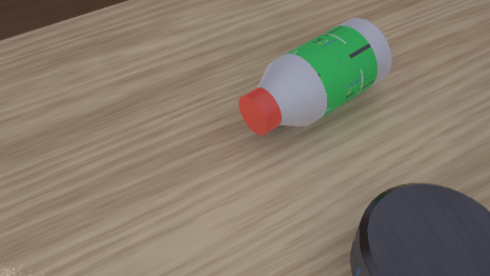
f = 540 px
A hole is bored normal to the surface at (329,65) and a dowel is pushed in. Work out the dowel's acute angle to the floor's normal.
around 28°
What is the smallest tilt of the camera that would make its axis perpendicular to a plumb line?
around 50°
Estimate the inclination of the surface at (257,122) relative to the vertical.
around 0°
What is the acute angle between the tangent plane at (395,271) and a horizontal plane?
around 0°
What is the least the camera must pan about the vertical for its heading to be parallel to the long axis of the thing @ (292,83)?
around 49°
